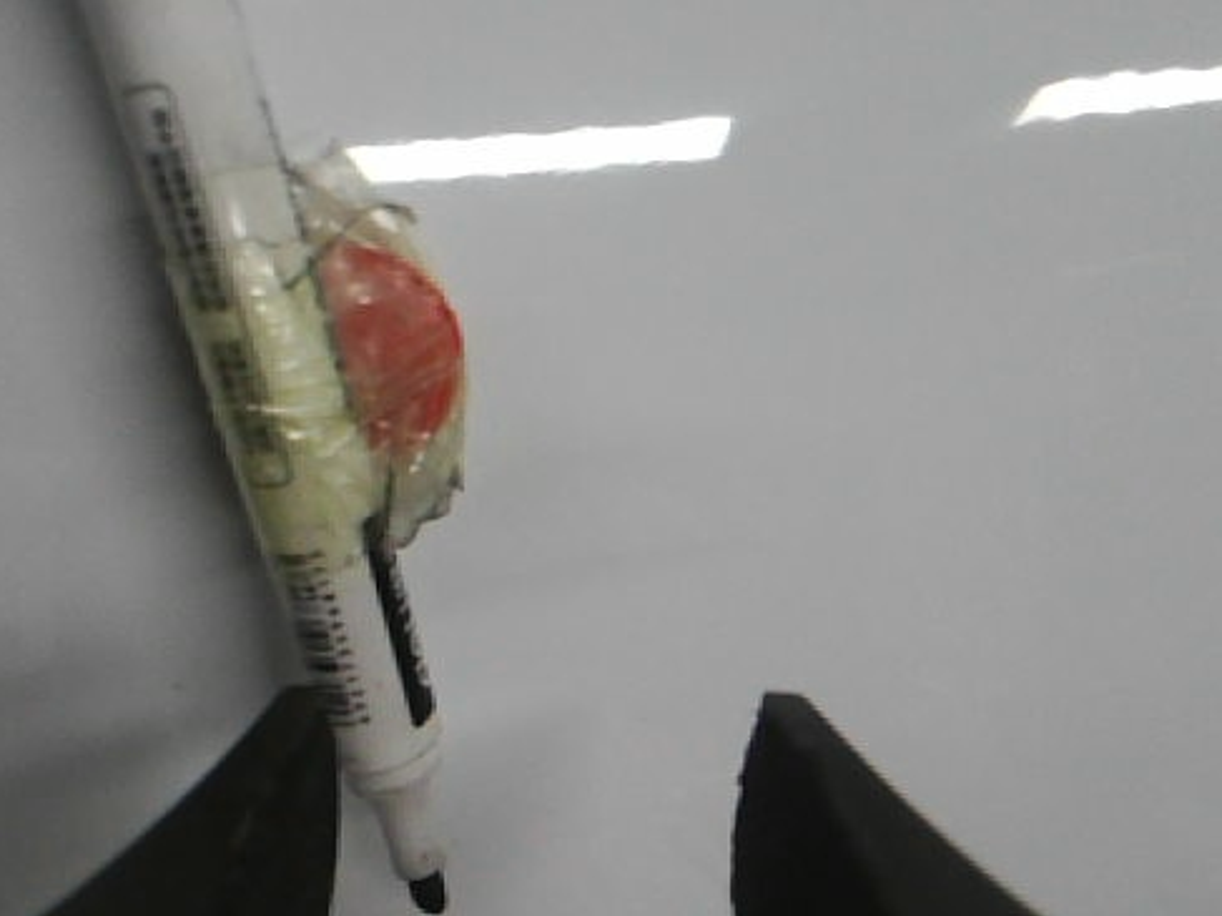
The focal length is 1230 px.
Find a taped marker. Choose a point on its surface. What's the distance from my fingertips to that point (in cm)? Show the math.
Where the fingertips would meet: at (544, 778), depth ~ 11.6 cm
Taped marker: at (284, 412), depth ~ 13.8 cm
Forward = object depth - fingertip depth = 13.8 - 11.6 = 2.2 cm
Right of the fingertips ~ -2.9 cm
Down from the fingertips ~ -3.5 cm
Straight-line distance = sqrt(forward**2 + right**2 + down**2) = sqrt(2.2**2 + (-2.9)**2 + (-3.5)**2) = 5.0 cm
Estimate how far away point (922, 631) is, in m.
0.20
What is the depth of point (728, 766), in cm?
19.9
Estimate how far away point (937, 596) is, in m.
0.20
